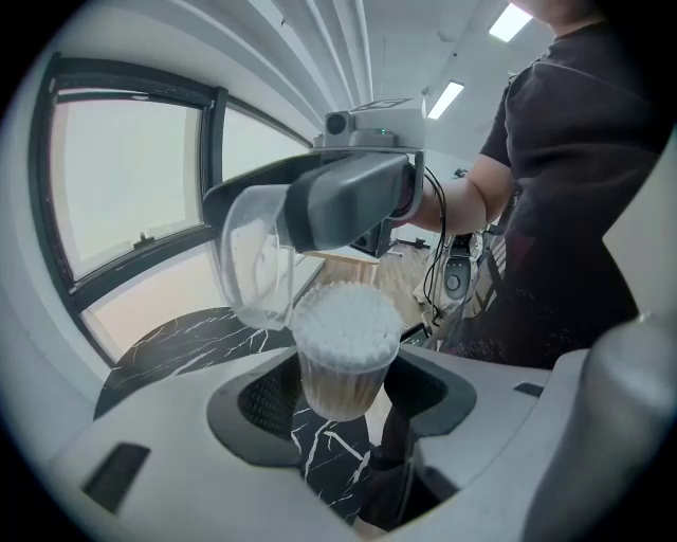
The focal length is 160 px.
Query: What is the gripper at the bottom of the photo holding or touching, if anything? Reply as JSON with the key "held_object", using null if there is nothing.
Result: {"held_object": "clear container of cotton swabs"}
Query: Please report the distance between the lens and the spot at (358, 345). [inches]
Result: Around 2.8 inches
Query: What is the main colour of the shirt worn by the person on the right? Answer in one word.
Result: Black
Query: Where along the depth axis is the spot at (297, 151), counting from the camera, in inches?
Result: Around 63.8 inches
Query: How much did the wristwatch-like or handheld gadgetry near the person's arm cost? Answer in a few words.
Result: Can't tell from the photo.
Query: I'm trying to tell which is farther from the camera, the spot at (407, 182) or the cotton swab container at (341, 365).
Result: The spot at (407, 182)
